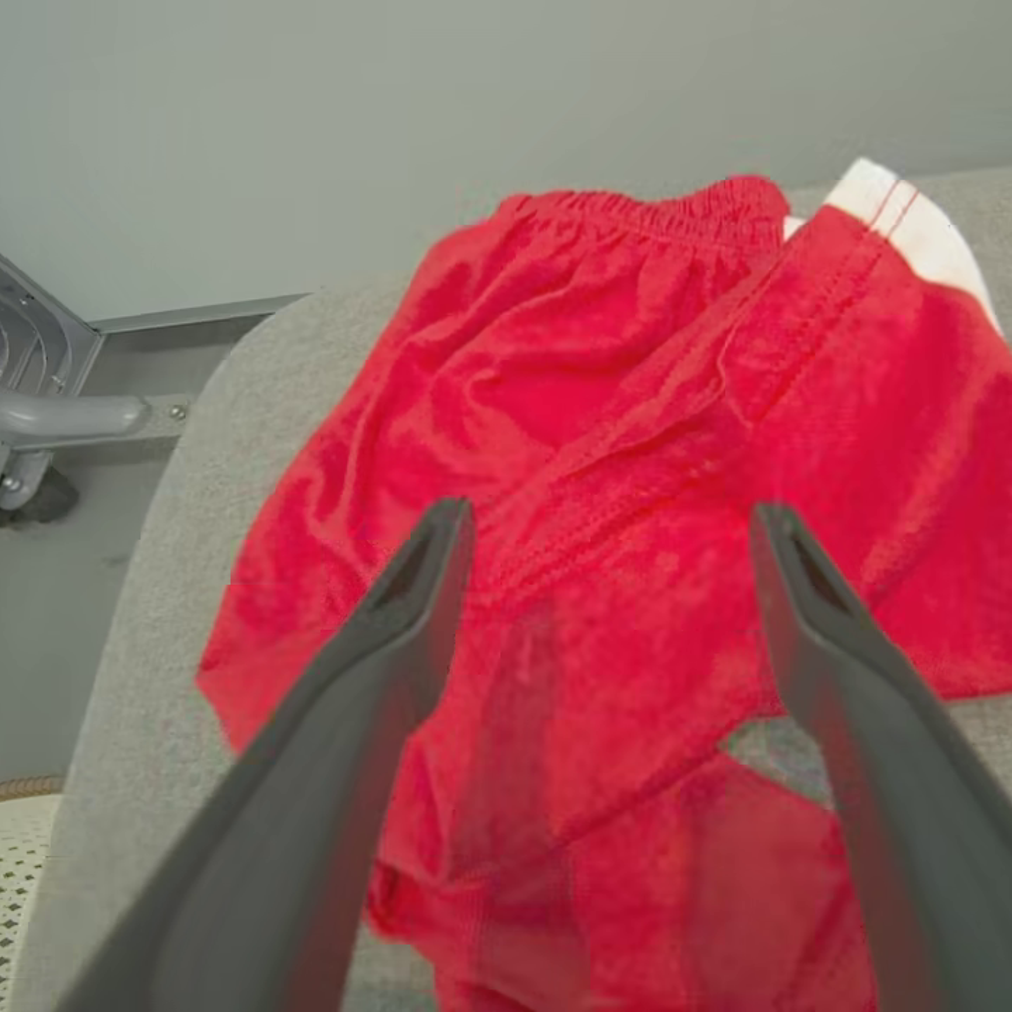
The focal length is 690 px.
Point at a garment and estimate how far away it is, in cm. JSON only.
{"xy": [655, 363], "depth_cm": 15.7}
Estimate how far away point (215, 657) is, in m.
0.15
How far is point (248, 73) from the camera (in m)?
0.46
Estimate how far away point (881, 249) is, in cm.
14.3
